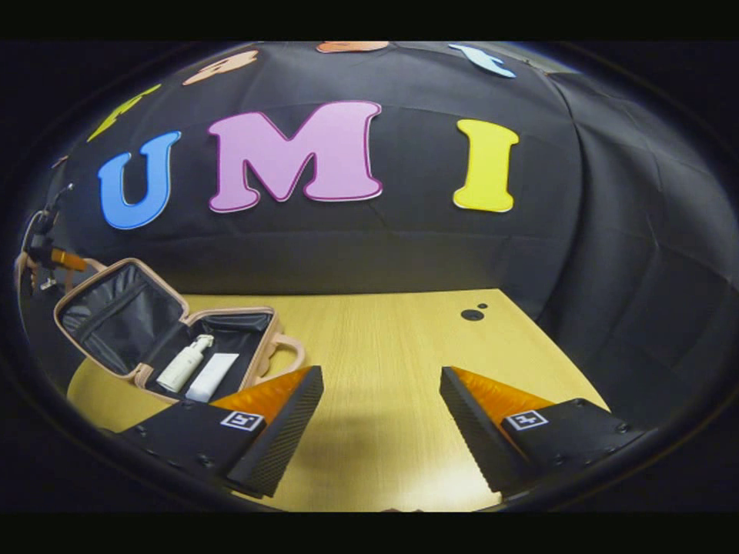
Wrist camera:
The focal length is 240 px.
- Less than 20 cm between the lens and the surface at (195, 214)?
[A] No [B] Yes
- A
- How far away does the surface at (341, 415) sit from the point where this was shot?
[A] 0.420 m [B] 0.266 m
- B
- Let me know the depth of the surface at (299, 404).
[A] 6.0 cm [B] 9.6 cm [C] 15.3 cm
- B
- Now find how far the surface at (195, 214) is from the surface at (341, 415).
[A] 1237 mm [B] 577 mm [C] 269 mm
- B
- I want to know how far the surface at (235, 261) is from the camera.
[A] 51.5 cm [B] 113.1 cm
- A
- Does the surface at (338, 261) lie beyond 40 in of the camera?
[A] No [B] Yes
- A
